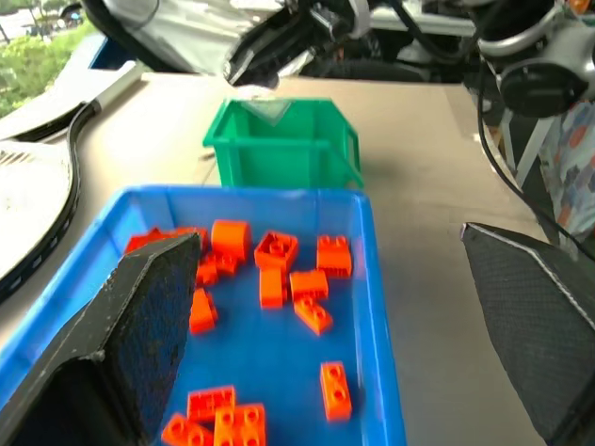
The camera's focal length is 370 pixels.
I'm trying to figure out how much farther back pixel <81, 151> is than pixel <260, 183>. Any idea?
~10.3 cm.
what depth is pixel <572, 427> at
~6.1 cm.
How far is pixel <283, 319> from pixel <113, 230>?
~16.4 cm.
